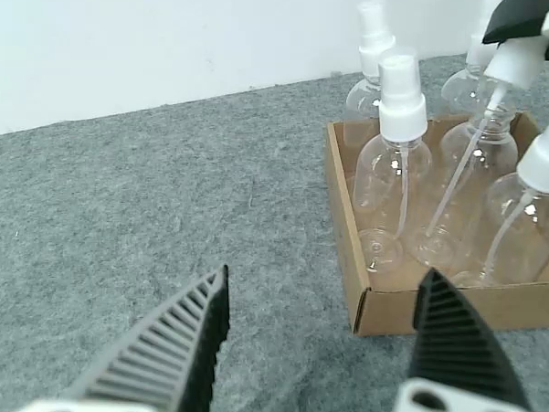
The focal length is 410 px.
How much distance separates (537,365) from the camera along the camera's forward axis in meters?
0.26

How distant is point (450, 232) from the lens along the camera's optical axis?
34.2cm

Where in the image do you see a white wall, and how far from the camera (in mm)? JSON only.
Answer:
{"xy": [166, 42], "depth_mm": 514}

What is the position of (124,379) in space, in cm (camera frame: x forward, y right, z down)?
(8.2, -3.0, 3.4)

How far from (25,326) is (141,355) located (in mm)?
289

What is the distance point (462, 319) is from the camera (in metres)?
0.10

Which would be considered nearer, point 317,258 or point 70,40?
point 317,258

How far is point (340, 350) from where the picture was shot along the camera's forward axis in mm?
282

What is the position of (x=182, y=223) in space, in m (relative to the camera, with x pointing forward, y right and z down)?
(0.382, -0.086, 0.016)

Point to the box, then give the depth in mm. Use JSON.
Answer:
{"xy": [350, 227], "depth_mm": 280}

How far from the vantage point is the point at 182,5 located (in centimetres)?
48.9

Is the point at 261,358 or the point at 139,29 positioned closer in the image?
the point at 261,358

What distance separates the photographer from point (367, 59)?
284mm

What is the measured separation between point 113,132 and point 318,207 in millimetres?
276

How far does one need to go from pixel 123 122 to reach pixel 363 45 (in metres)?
0.34

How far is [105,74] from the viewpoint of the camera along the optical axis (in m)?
0.53

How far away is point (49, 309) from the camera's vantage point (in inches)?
12.92

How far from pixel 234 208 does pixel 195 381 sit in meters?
0.31
